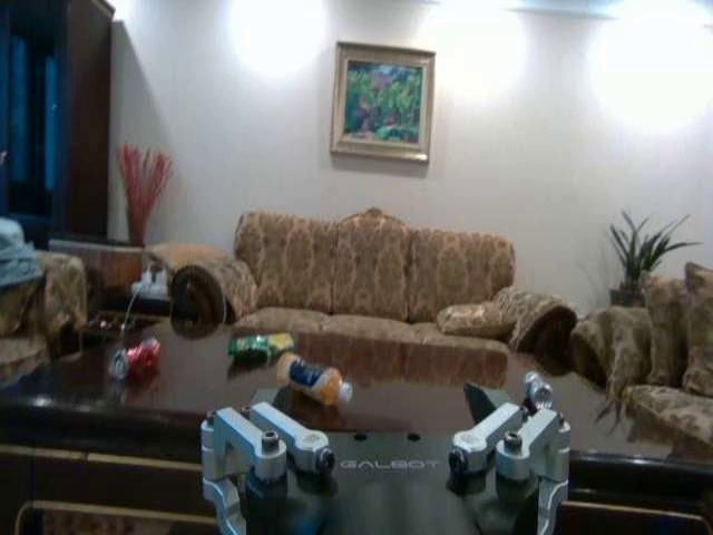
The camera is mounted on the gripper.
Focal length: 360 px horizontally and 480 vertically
From where the picture was taken, point (188, 54) is about 9.4 feet away.
From point (654, 475) to point (626, 46) it is 9.8 feet.
Point (248, 113) sits 9.5 feet from the camera.
Measured from the camera, point (654, 475) is 2.6 feet away.
A straight line from point (188, 54) to point (248, 113) would be 1.9 feet long.
The camera sees point (608, 79) at a depth of 9.3 feet.
